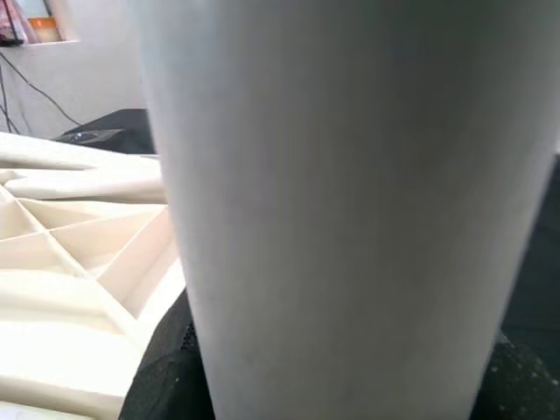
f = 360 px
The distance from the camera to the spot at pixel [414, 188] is 4 centimeters.
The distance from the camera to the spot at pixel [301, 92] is 4 centimeters.
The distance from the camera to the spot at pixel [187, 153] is 5 centimeters.
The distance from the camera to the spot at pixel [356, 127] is 4 centimeters.
